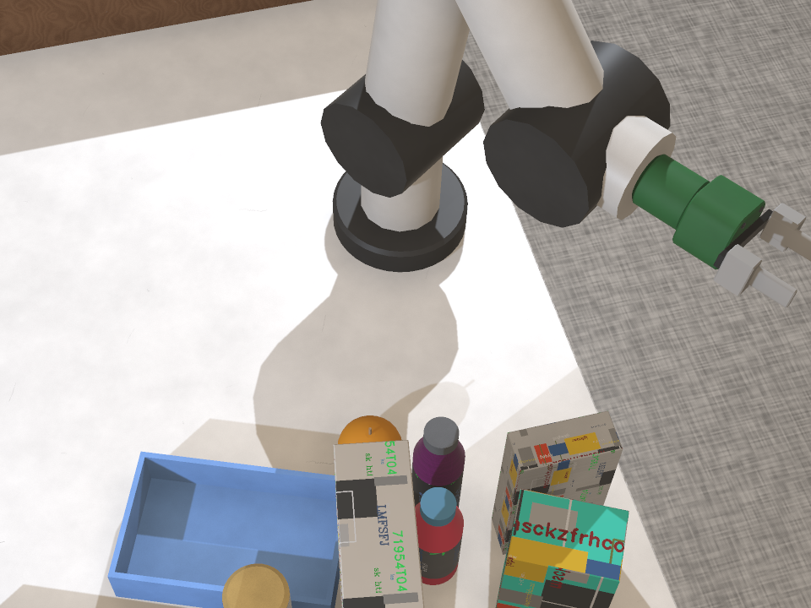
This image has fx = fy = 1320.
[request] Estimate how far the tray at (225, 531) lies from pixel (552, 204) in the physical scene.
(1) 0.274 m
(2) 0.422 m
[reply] 2
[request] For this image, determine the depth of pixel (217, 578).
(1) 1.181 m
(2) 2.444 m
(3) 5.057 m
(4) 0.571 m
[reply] 1
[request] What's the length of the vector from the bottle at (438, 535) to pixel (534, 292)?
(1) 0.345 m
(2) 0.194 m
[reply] 1
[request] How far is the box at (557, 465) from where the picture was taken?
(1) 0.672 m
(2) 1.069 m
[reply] 2
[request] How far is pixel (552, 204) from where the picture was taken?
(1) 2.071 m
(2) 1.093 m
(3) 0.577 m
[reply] 2
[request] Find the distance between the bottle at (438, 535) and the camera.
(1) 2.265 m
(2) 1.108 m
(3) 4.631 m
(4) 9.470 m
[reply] 2
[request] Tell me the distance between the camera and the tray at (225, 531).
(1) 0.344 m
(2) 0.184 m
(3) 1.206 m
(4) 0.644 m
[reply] 3
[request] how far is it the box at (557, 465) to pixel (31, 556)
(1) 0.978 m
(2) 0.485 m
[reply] 2
